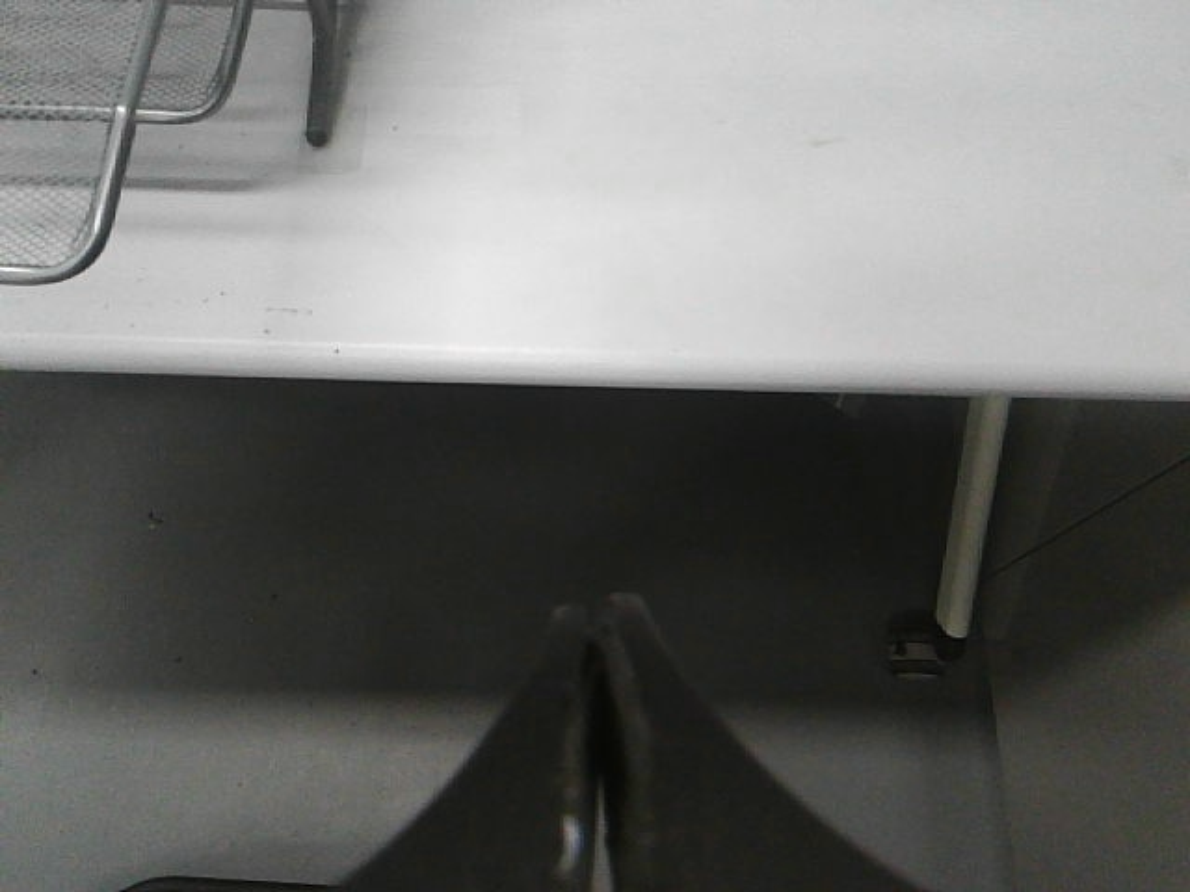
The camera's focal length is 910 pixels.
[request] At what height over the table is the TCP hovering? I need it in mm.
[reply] The tips are 235 mm up.
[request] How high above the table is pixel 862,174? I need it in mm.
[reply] Its height is 0 mm.
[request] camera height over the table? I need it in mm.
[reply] It's 354 mm up.
